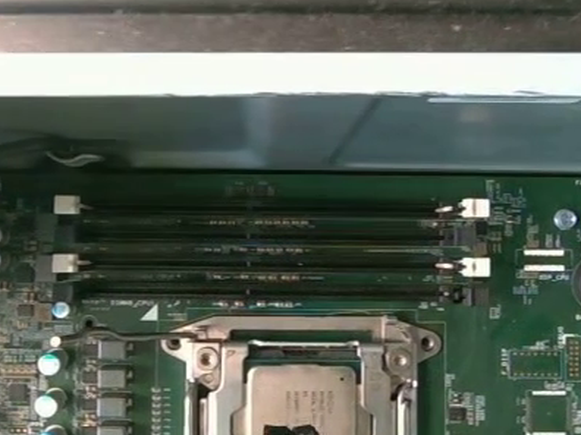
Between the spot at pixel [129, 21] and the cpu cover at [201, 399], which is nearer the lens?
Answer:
spot at pixel [129, 21]
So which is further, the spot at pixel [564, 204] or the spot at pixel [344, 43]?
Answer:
spot at pixel [564, 204]
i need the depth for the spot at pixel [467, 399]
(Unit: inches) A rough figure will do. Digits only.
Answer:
9
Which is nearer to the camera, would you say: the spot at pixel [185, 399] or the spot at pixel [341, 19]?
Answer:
spot at pixel [341, 19]
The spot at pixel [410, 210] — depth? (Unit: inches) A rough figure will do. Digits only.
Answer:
9
